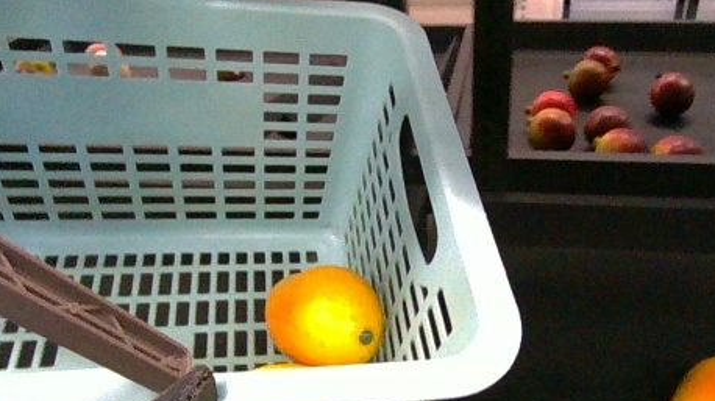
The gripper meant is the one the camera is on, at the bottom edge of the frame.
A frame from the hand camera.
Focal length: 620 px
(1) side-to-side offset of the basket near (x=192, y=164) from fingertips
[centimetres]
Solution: 17.8 left
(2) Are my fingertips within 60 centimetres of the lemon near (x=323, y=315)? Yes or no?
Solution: Yes
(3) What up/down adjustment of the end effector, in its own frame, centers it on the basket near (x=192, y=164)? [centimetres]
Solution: 10.4 down
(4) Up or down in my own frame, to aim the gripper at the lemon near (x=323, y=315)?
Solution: down
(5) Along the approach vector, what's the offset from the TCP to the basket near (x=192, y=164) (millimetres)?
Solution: 356
